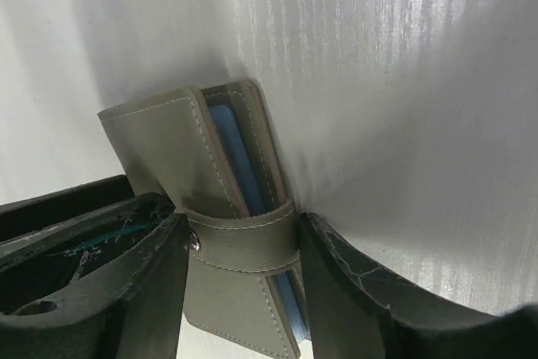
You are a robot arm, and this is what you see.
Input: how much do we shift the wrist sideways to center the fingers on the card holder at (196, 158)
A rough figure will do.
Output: 15 mm to the left
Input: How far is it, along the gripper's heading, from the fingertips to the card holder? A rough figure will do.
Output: 14 mm
